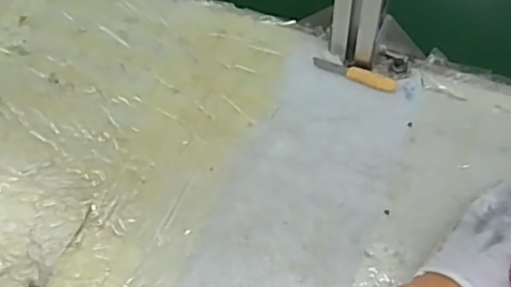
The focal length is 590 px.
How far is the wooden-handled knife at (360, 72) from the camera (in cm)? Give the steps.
Edge pixels: (313, 59), (397, 88)
Actual size across the view ≈ 8.3 cm
Size in pixels = √((397 - 313)² + (88 - 59)²) = 89 px
Distance from the camera = focal length × actual size / size in pixels = 590 × 8.3 / 89 = 55.0 cm
